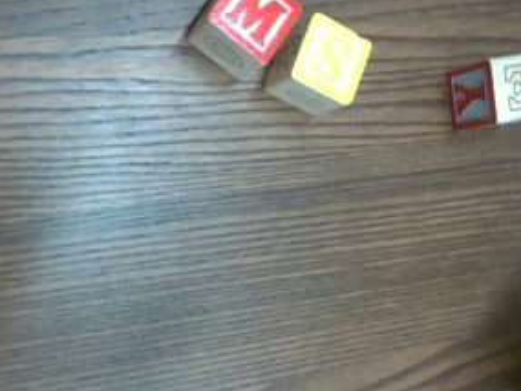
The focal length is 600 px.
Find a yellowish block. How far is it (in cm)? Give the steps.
Position in the image: (320, 63)
Edge pixels: (300, 106), (341, 24)
Apparent size = √((341 − 300)² + (106 − 24)²) = 92 px
Actual size ≈ 3.7 cm
Distance = focal length × actual size ÷ apparent size = 600 × 3.7 ÷ 92 = 24.1 cm
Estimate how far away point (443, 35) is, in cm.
29.2
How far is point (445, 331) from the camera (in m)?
0.306
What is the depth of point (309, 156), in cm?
27.9
